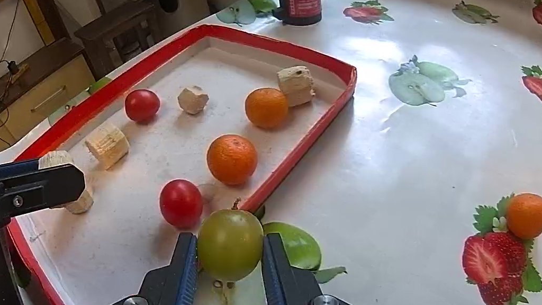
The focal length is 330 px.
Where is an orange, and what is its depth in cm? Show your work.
Location: (232, 155)
Endpoints: (211, 143), (251, 174)
Apparent size = sqrt((251 - 211)^2 + (174 - 143)^2) = 51 px
Real size: about 3.5 cm
Depth = focal length * real size / apparent size = 330 * 3.5 / 51 = 22.6 cm
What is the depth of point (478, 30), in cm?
33.3
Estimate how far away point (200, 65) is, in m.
0.359
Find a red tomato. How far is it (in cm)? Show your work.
Location: (181, 204)
Endpoints: (159, 204), (202, 204)
Apparent size = 202 - 159 = 43 px
Real size: about 2.8 cm
Depth = focal length * real size / apparent size = 330 * 2.8 / 43 = 21.5 cm
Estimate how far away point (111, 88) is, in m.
0.317
